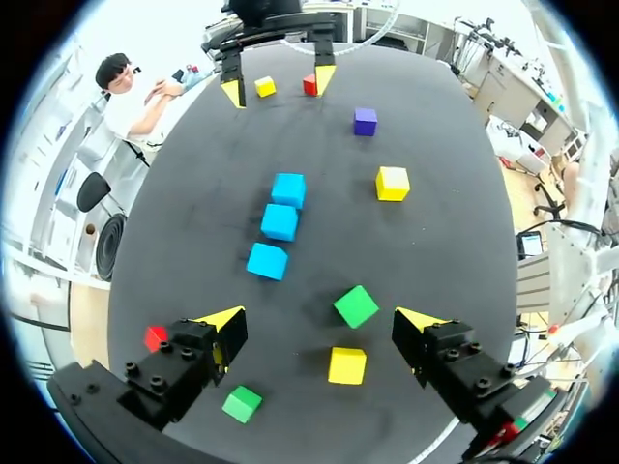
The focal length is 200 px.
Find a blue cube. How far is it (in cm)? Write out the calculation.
Pixel: (267, 261)
Edge pixels: (263, 275), (272, 246)
Span in the image = √((272 − 263)² + (275 − 246)²) = 30 px
True span ≈ 3.0 cm
Distance = focal length × true span / span in the image = 200 × 3.0 / 30 = 20.0 cm
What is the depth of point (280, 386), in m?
0.178
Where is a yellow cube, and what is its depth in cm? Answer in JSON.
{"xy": [346, 367], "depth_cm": 15.7}
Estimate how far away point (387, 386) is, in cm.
17.1
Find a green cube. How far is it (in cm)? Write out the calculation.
Pixel: (355, 306)
Edge pixels: (342, 317), (370, 296)
Span in the image = √((370 − 342)² + (317 − 296)²) = 35 px
True span ≈ 3.2 cm
Distance = focal length × true span / span in the image = 200 × 3.2 / 35 = 18.3 cm
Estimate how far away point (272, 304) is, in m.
0.209
